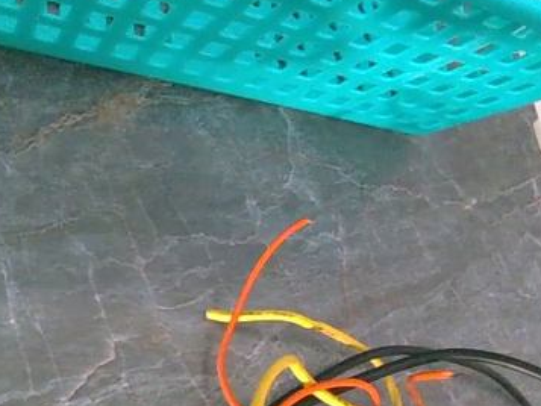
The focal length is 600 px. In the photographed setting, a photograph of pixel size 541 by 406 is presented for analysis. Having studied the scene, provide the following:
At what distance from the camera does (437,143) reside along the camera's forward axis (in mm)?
255

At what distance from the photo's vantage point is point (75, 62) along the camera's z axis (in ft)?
0.601

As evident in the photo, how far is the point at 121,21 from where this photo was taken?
0.499ft

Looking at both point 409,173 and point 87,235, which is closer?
point 87,235

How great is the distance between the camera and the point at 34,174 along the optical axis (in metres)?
0.163

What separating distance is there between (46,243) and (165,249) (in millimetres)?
33

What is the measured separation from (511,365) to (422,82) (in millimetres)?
115

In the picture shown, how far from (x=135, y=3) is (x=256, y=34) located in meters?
0.032

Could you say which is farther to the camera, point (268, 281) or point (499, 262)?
point (499, 262)

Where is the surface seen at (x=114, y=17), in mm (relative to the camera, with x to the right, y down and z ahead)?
(-39, -46, 149)

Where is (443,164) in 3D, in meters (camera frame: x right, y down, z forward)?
(0.073, -0.016, 0.252)

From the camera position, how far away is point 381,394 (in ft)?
0.625

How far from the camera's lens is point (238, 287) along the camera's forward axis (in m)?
0.180

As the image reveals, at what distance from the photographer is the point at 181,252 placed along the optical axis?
176 mm

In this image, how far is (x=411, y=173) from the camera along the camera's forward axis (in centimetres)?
24.0

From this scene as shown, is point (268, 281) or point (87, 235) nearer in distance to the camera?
point (87, 235)

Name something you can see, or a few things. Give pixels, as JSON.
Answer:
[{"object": "cables", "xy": [322, 394]}]

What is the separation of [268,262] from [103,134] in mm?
64
